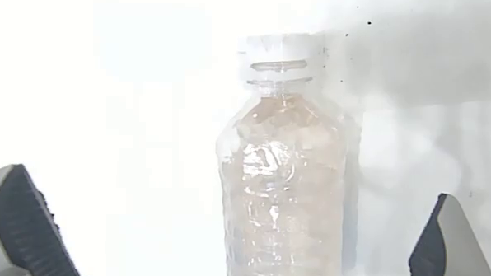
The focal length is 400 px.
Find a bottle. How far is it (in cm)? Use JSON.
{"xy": [282, 152], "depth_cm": 19.2}
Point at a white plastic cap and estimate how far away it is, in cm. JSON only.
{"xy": [307, 46], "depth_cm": 20.4}
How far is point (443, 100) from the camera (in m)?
0.203
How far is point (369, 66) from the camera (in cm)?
20.6
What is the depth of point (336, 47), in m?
0.207
